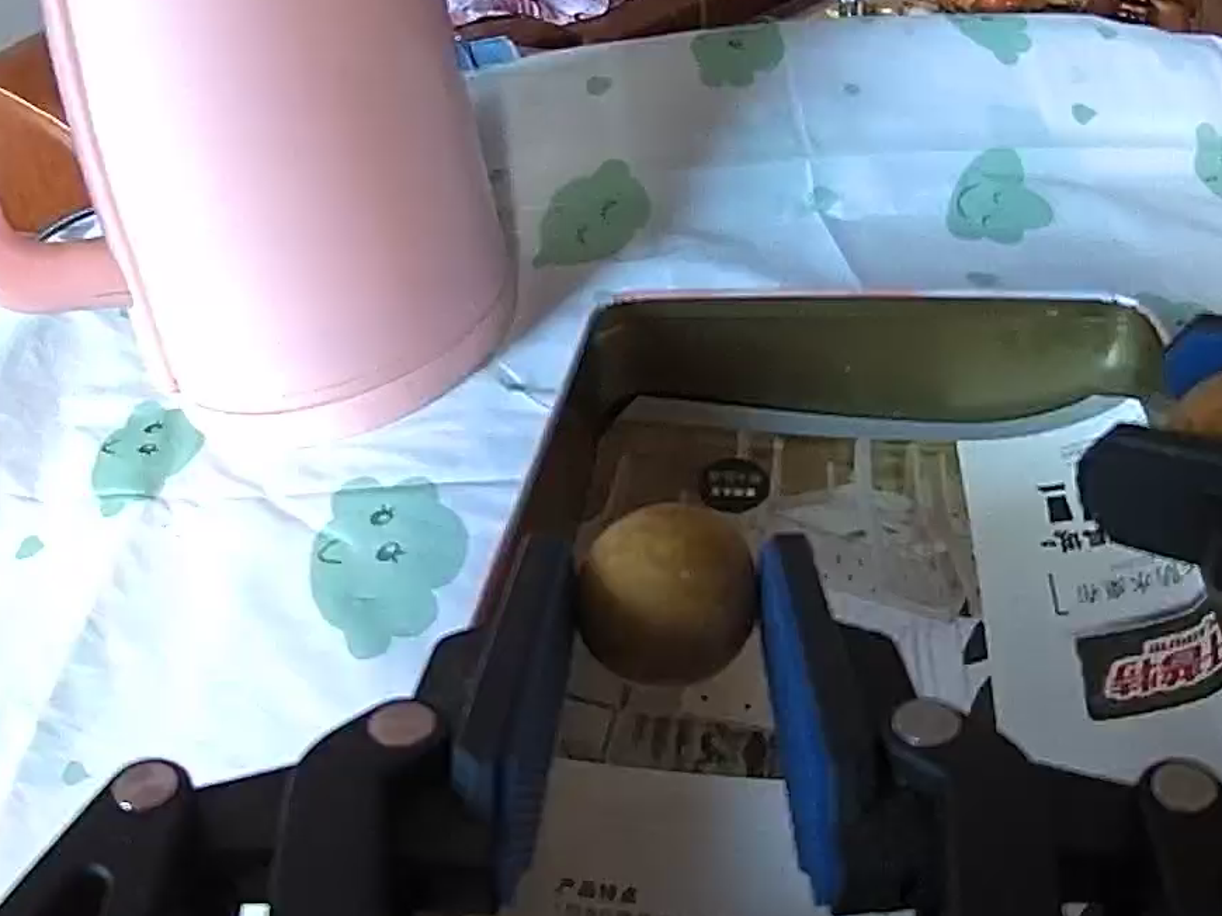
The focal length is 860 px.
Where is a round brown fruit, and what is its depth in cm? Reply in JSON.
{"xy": [670, 603], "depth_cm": 10.9}
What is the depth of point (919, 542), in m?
0.20
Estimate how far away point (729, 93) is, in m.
0.38
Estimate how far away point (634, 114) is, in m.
0.38
